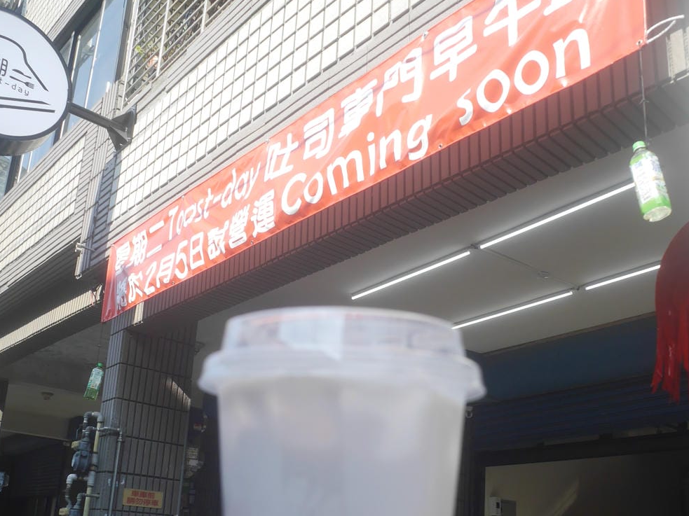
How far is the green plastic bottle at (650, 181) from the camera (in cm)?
230.0
